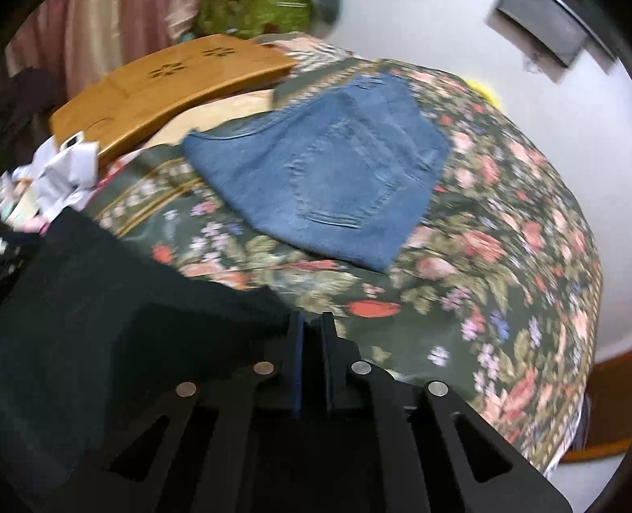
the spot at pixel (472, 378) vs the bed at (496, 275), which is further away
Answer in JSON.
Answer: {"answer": "bed at (496, 275)"}
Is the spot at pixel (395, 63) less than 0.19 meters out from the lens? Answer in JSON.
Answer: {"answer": false}
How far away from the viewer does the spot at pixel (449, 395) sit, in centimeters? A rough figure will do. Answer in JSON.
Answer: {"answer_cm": 6}
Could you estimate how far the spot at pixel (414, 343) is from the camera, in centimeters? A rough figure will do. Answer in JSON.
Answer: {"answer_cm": 12}
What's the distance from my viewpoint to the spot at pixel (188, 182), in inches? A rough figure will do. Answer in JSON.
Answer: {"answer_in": 8}
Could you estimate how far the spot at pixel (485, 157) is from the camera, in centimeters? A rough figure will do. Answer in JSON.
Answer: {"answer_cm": 35}
